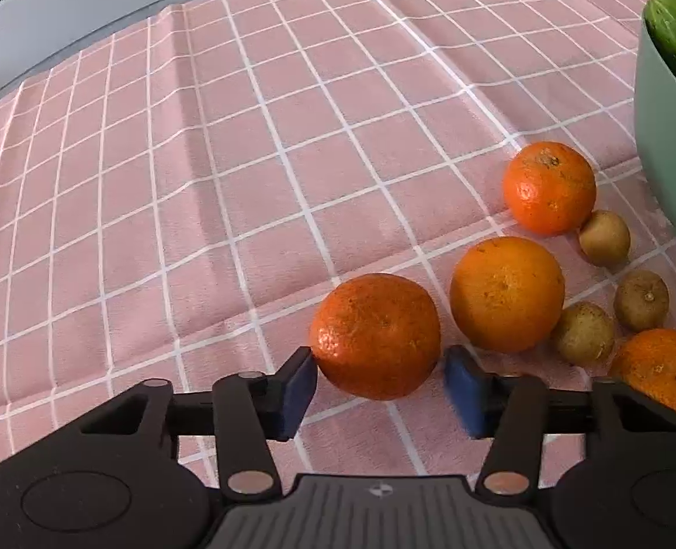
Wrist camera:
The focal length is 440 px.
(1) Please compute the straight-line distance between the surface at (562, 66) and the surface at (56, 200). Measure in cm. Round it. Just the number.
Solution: 35
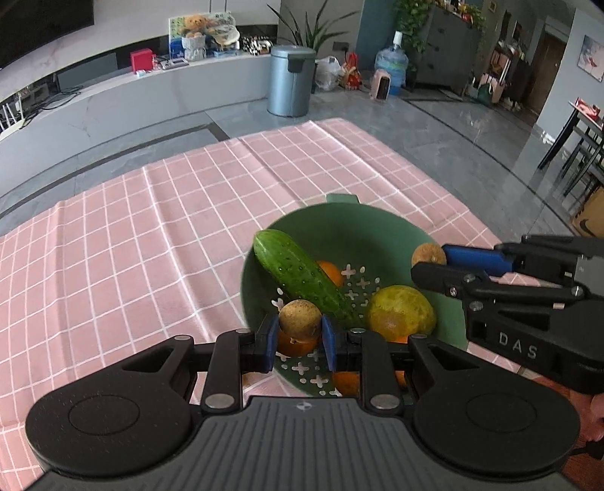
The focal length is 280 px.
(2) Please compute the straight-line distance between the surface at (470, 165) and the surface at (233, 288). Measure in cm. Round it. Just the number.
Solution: 169
